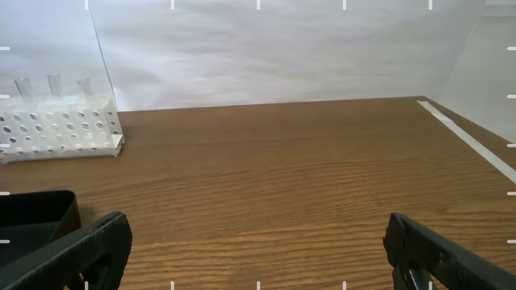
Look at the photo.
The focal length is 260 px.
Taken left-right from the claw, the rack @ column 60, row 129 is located 32.9 cm left.
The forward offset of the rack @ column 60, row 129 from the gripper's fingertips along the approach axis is 27.0 cm.
